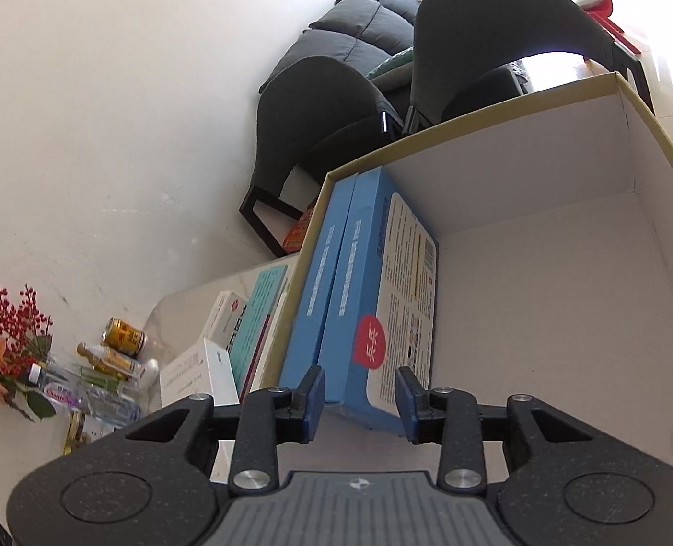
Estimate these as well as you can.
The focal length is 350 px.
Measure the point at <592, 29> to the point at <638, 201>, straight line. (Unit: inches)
My estimate is 23 inches.
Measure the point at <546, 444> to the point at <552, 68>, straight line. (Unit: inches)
My estimate is 80 inches.
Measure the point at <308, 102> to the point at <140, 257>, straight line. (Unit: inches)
My estimate is 24 inches.
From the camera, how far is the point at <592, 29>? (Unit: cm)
I'd estimate 45 centimeters.
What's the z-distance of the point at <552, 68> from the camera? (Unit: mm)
Looks like 1394 millimeters.
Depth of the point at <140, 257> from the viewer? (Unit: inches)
That's 30 inches.
